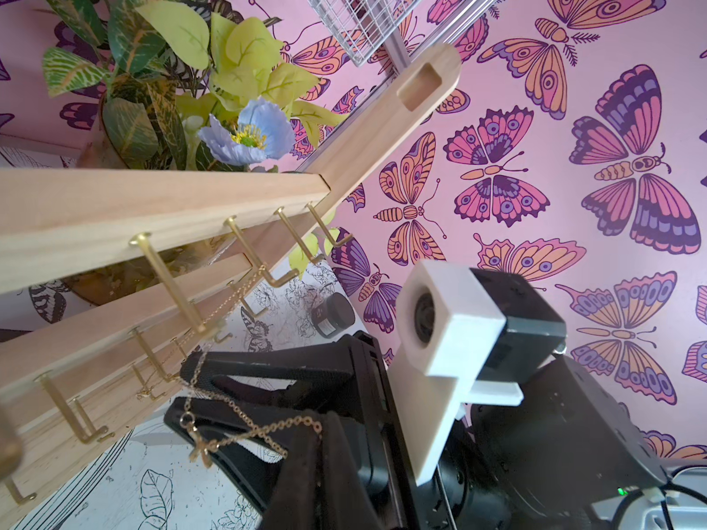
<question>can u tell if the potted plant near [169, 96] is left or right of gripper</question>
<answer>left</answer>
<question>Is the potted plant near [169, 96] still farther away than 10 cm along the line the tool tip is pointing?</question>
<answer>yes</answer>
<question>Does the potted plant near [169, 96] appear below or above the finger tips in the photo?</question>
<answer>above</answer>
